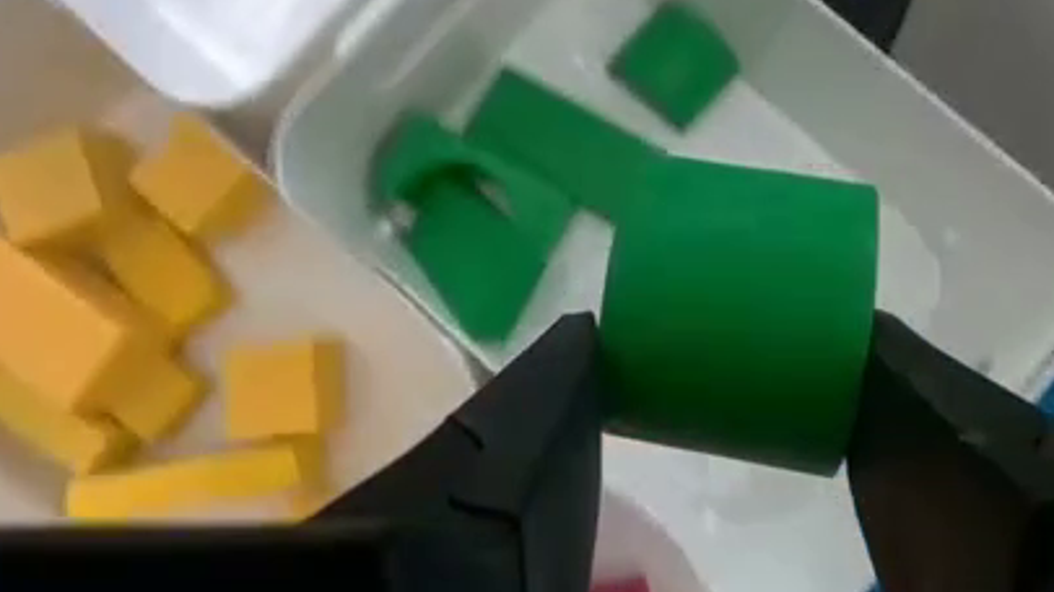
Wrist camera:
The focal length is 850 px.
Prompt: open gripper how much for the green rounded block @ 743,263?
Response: Roughly 2.9cm.

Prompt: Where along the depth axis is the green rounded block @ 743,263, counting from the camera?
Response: Roughly 9.3cm.

